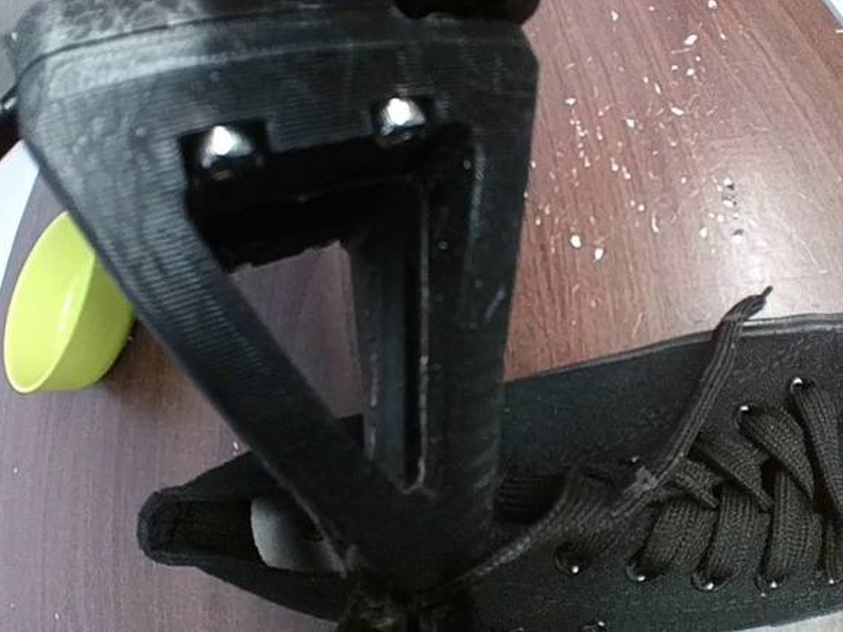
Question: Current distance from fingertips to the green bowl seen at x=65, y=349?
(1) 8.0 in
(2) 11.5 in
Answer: (1) 8.0 in

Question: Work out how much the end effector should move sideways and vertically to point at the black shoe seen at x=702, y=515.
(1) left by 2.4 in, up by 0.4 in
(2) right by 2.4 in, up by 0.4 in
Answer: (2) right by 2.4 in, up by 0.4 in

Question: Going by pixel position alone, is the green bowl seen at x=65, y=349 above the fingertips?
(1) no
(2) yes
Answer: (2) yes

